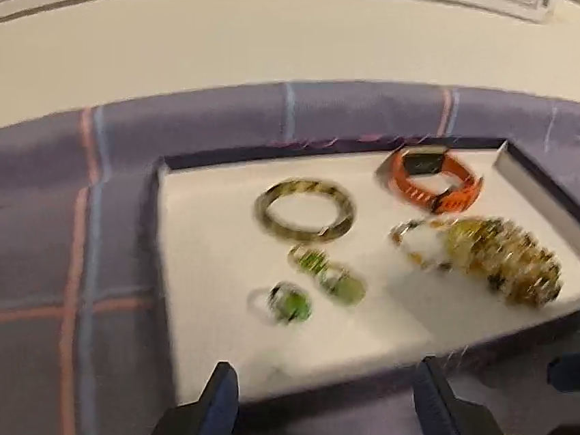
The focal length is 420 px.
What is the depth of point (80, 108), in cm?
29.4
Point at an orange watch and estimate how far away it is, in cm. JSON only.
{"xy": [411, 162], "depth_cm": 31.6}
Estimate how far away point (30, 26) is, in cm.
23.1
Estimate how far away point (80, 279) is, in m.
0.213
